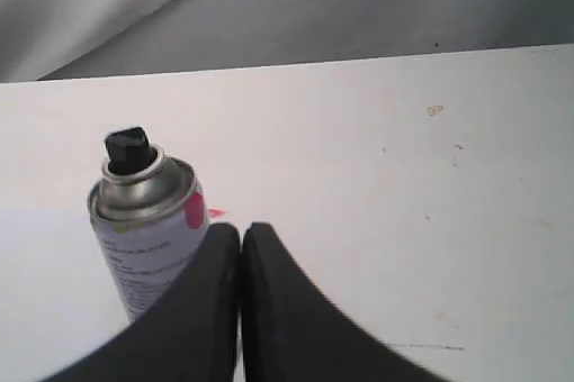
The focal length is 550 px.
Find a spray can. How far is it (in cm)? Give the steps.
Location: (146, 228)
Opposite edges: (97, 236), (203, 193)
Size in the image = sqrt((203 - 97)^2 + (236 - 193)^2) = 114 px
Real size: about 5.8 cm
Depth = focal length * real size / size in the image = 550 * 5.8 / 114 = 28.0 cm
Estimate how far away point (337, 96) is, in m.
0.609
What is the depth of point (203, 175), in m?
0.523
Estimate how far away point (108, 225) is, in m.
0.273
